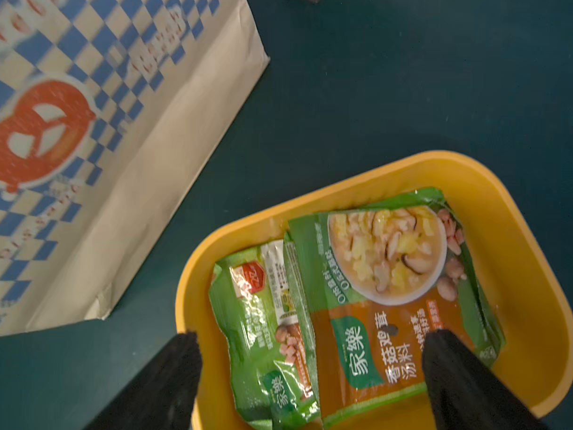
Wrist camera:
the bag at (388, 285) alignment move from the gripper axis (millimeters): right: 61; down: 85
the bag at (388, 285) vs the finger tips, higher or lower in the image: higher
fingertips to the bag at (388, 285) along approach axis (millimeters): 117
